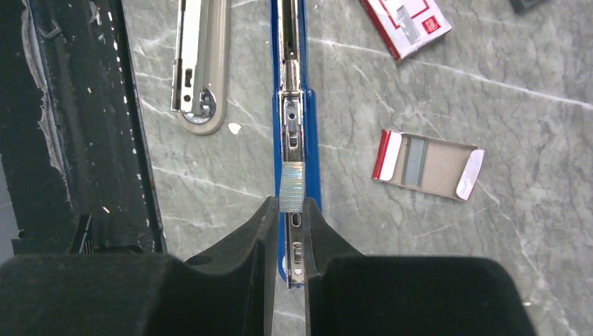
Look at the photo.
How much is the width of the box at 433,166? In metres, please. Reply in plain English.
From the image, the width of the box at 433,166 is estimated at 0.040 metres.
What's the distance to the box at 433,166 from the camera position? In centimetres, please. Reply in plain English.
The distance from the camera to the box at 433,166 is 22.5 centimetres.
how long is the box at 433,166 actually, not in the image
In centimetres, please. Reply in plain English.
At its longest, the box at 433,166 measures roughly 7.3 centimetres.
